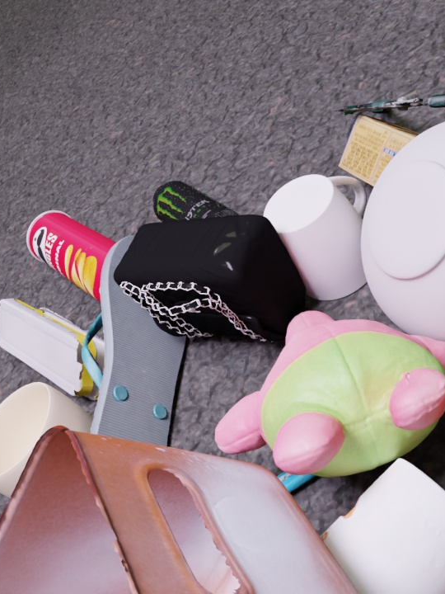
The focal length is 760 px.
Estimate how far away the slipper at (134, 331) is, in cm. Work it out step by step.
Opposite edges: (133, 236), (118, 438)
Real span across the line of sight ≈ 19.3 cm
Span in the image = √((133 − 118)² + (438 − 236)²) = 203 px
Depth = focal length × real span / span in the image = 760 × 19.3 / 203 = 72.3 cm
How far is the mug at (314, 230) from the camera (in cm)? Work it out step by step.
Opposite edges: (317, 174), (318, 300)
Real span across the line of sight ≈ 11.3 cm
Span in the image = √((318 − 317)² + (300 − 174)²) = 126 px
Depth = focal length × real span / span in the image = 760 × 11.3 / 126 = 68.2 cm
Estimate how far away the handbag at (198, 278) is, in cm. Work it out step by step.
Opposite edges: (113, 273), (304, 285)
Real span across the line of sight ≈ 17.0 cm
Span in the image = √((304 − 113)² + (285 − 273)²) = 191 px
Depth = focal length × real span / span in the image = 760 × 17.0 / 191 = 67.6 cm
